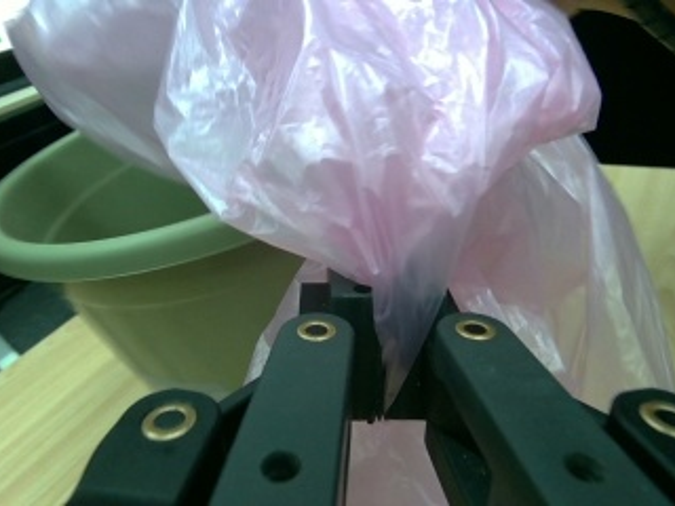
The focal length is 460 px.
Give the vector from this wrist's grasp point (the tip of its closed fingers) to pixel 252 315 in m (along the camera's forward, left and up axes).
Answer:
(0.063, 0.041, -0.017)

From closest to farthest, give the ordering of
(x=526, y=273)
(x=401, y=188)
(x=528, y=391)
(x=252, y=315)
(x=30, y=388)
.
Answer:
(x=528, y=391) → (x=401, y=188) → (x=526, y=273) → (x=252, y=315) → (x=30, y=388)

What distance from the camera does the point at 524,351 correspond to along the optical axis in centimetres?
7.0

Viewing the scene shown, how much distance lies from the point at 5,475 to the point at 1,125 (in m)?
1.813

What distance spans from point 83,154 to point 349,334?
0.841ft

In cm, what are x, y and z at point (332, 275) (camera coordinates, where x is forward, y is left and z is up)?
(9.3, 0.1, -0.4)

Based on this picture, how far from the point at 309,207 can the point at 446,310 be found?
33 mm

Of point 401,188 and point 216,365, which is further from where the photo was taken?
point 216,365

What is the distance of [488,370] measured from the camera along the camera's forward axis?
65 millimetres

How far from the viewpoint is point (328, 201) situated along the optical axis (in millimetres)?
90

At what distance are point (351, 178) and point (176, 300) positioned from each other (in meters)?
0.101

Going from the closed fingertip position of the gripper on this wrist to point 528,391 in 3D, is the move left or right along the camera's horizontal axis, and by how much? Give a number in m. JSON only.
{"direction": "right", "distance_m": 0.017}

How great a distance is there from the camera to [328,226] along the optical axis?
0.091 m

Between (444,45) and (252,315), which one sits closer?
(444,45)

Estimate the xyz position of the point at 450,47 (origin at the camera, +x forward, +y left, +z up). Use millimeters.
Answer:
(94, -23, 42)

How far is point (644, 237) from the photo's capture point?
1.236 feet

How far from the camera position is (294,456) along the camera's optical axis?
0.051 meters

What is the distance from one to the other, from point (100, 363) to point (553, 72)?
1.388 feet

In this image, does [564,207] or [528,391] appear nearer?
[528,391]

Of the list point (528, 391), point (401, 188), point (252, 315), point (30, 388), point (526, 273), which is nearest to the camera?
point (528, 391)

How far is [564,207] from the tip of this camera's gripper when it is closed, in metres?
0.055

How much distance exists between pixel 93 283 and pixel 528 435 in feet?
0.488

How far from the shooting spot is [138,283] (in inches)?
6.12

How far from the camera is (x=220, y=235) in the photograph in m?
0.137

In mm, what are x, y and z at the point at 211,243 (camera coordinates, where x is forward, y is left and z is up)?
(137, 38, 3)

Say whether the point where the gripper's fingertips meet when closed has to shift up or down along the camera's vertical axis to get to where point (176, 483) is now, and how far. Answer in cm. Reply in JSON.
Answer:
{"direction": "down", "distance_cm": 1.7}

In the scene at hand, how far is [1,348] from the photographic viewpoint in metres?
1.544
